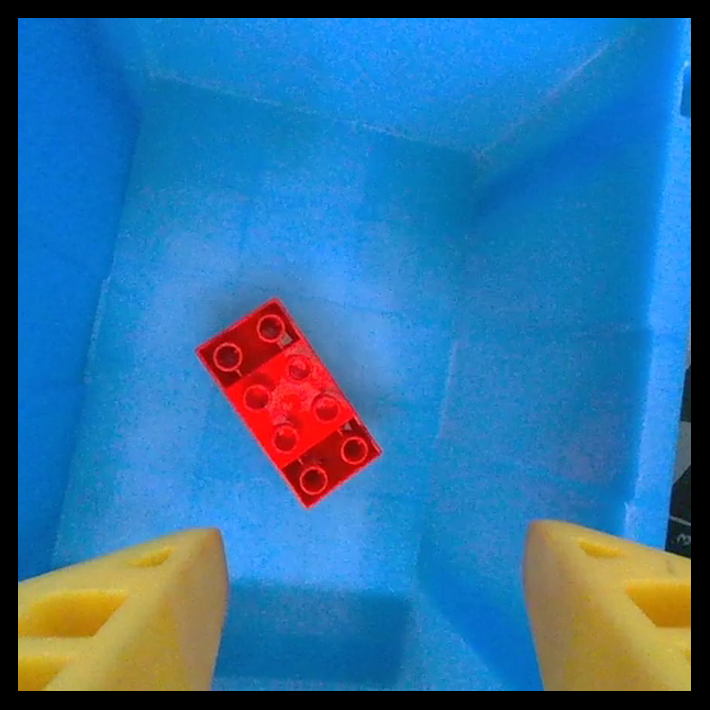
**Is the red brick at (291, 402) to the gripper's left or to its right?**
From what I can see, left.

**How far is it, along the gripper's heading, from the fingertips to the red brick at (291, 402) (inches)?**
Approximately 3.7 inches.

